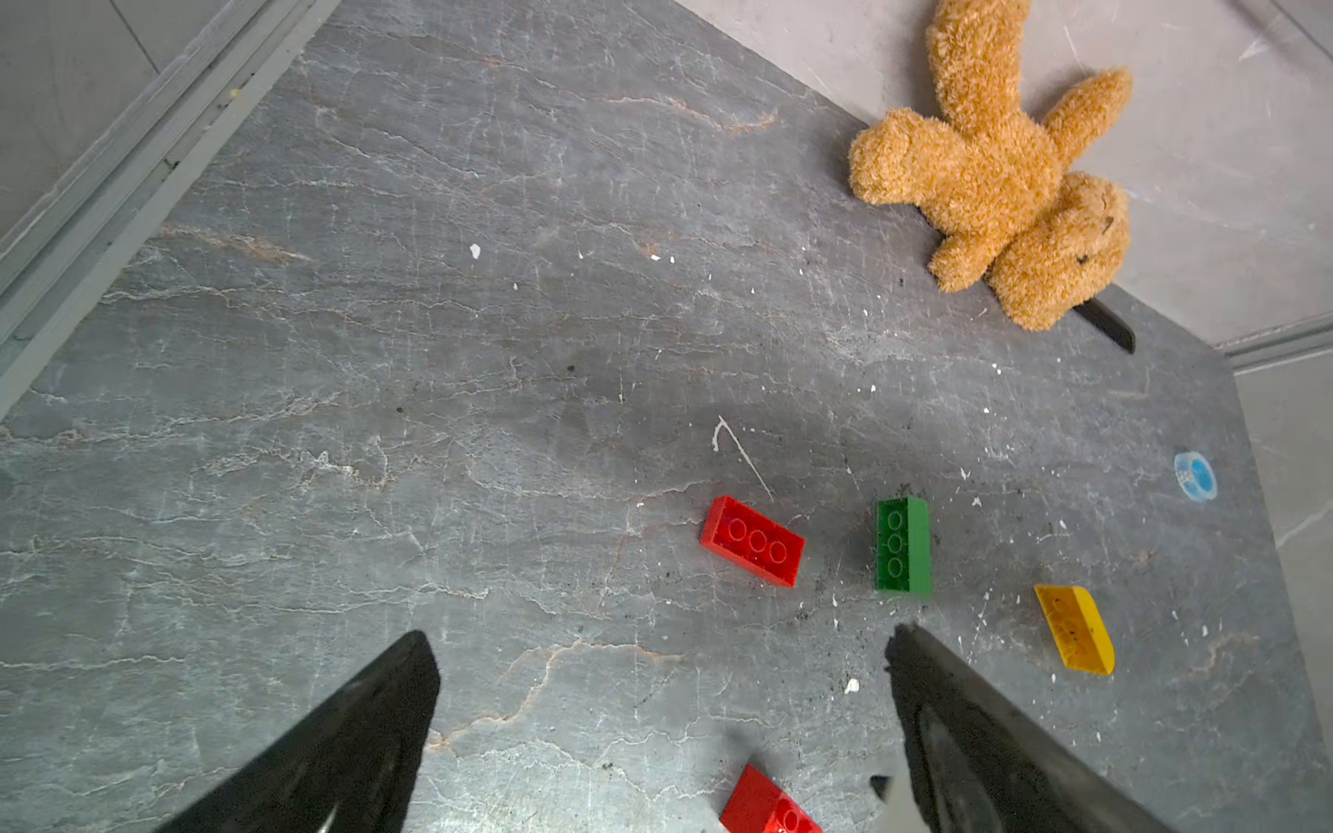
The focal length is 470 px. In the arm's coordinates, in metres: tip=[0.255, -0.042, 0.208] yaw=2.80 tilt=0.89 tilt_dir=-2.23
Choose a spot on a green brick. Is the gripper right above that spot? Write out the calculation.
Green brick: at (904, 516)
Spot straight below the gripper: (545, 613)
Error right in the image ≈ 0.255 m
Error up in the image ≈ 0.058 m
Image right, in the arm's axes = (cos(yaw), sin(yaw)) = (cos(2.80), sin(2.80)) = (-0.942, 0.335)
Image up, in the arm's axes = (-sin(yaw), cos(yaw)) = (-0.335, -0.942)
Move = error right * image right + error up * image up = 0.255 * (-0.942, 0.335) + 0.058 * (-0.335, -0.942) = (-0.260, 0.031) m
New position = tip + move = (0.255, -0.042) + (-0.260, 0.031) = (-0.005, -0.011) m
Distance to move = sqrt((-0.260)^2 + 0.031^2) = 0.262 m
Lined up (within 0.02 m)? 0.262 >= 0.02, so no
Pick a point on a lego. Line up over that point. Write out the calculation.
Lego: at (743, 536)
Spot straight below the gripper: (545, 613)
Error right in the image ≈ 0.118 m
Error up in the image ≈ 0.041 m
Image right, in the arm's axes = (cos(yaw), sin(yaw)) = (cos(2.80), sin(2.80)) = (-0.942, 0.335)
Image up, in the arm's axes = (-sin(yaw), cos(yaw)) = (-0.335, -0.942)
Move = error right * image right + error up * image up = 0.118 * (-0.942, 0.335) + 0.041 * (-0.335, -0.942) = (-0.125, 0.001) m
New position = tip + move = (0.255, -0.042) + (-0.125, 0.001) = (0.130, -0.041) m
Distance to move = sqrt((-0.125)^2 + 0.001^2) = 0.125 m
Already lined up (within 0.02 m)? 0.125 >= 0.02, so no
